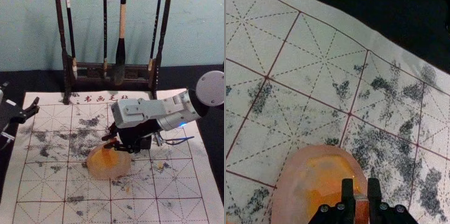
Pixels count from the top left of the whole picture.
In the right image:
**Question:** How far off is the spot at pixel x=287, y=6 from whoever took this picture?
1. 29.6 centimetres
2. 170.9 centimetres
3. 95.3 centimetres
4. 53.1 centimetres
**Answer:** 1

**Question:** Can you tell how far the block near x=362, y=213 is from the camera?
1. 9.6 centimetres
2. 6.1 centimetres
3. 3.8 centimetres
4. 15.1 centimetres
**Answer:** 4

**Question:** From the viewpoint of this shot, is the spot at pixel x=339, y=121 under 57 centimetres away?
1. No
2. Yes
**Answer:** 2

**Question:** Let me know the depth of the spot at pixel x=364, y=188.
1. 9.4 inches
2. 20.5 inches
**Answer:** 1

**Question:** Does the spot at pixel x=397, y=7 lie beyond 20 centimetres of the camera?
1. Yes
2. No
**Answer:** 1

